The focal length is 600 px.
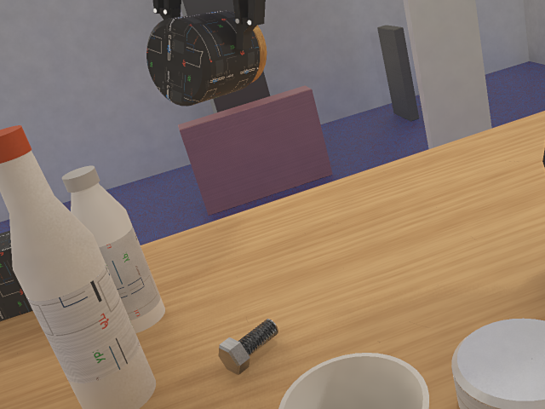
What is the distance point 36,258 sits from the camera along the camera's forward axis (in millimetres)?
420

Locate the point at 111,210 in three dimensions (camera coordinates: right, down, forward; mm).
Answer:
(-147, 5, 552)

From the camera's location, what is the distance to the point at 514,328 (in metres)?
0.39

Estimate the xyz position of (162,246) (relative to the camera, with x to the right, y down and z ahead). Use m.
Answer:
(-0.139, 0.053, 0.760)

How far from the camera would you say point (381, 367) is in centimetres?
33.5

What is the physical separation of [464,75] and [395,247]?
1.64 meters

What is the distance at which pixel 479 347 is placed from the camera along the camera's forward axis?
0.38 m

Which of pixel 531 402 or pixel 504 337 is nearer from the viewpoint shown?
pixel 531 402

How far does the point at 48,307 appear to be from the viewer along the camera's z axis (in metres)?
0.43

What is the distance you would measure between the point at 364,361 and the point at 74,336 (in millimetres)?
221

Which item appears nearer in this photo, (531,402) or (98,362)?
(531,402)

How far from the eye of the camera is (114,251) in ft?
1.82

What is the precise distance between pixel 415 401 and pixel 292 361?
0.562 ft

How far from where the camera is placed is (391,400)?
0.34 metres

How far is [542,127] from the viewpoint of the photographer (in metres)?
0.78

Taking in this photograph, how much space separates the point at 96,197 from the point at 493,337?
355mm
